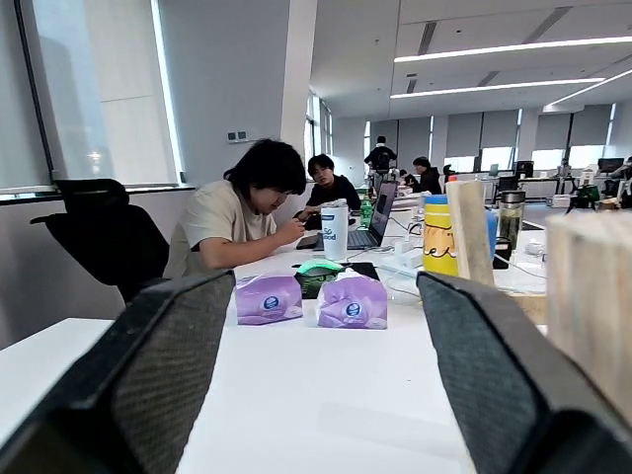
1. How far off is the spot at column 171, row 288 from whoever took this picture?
0.071 m
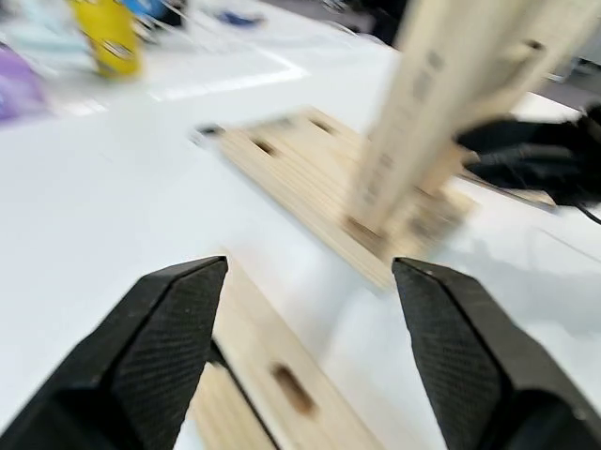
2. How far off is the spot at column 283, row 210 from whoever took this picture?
0.259 m
